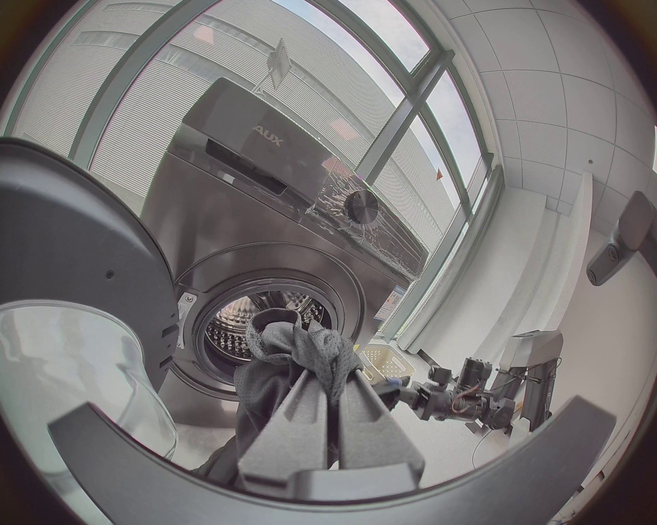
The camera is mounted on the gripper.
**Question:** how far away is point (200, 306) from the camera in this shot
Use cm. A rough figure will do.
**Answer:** 25

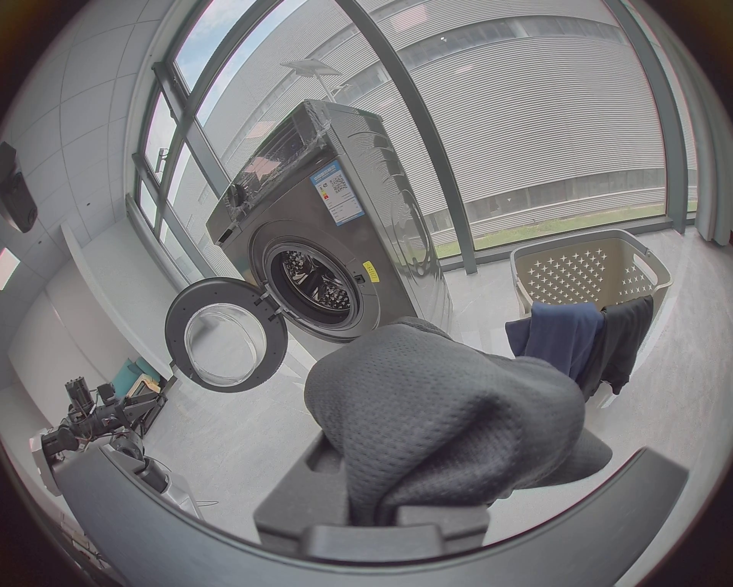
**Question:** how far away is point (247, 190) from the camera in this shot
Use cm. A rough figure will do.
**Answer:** 40

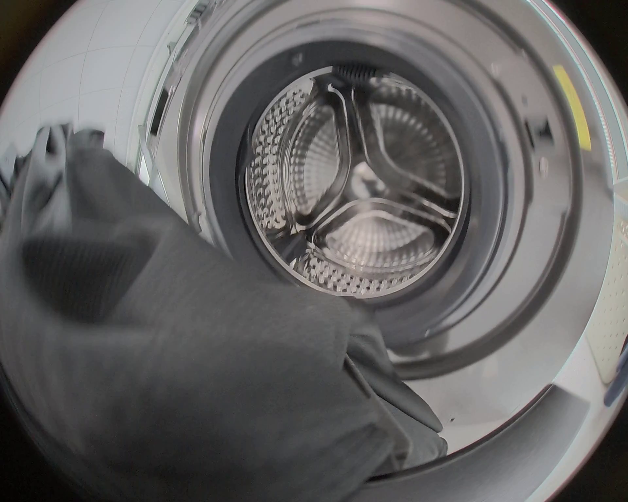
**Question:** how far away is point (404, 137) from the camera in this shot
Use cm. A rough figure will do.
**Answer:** 30

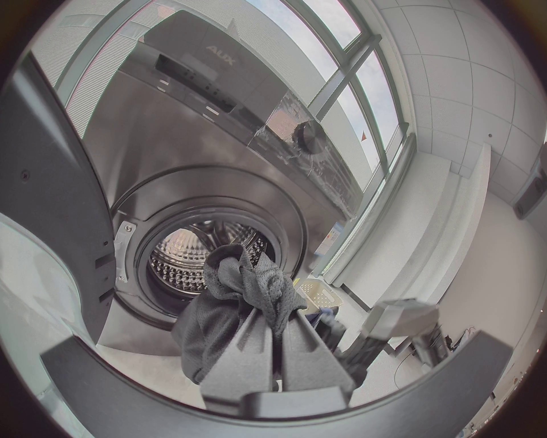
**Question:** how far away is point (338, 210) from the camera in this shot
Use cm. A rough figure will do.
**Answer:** 37

